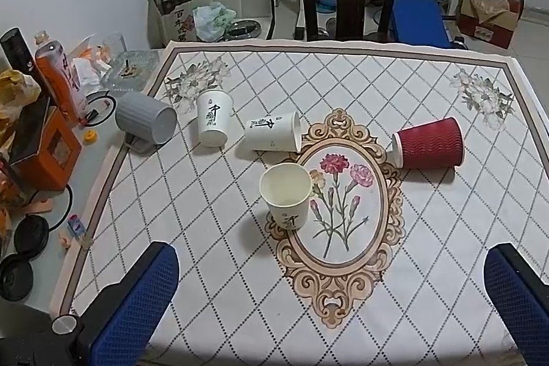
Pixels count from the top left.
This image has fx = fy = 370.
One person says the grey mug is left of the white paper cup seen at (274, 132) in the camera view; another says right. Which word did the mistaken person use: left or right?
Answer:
right
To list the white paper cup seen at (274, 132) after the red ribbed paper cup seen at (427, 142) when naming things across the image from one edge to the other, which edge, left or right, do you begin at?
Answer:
right
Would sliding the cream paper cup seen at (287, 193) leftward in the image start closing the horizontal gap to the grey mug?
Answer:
yes
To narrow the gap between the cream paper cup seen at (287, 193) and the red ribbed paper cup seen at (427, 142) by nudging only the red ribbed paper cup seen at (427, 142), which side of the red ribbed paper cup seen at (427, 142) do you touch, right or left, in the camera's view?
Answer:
right
